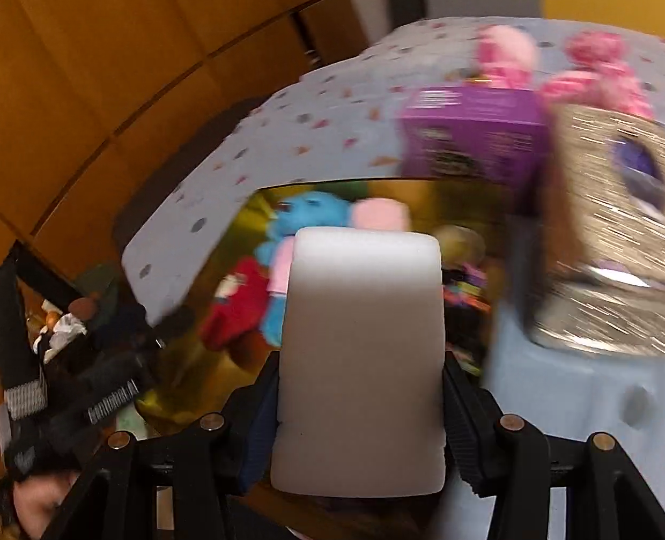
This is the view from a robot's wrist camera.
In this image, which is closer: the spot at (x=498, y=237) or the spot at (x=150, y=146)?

The spot at (x=498, y=237).

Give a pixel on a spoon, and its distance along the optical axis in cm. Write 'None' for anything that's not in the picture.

None

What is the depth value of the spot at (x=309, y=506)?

19.0 cm.

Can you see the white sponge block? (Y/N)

Y.

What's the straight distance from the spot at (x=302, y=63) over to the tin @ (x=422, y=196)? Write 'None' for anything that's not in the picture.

112.4 cm.

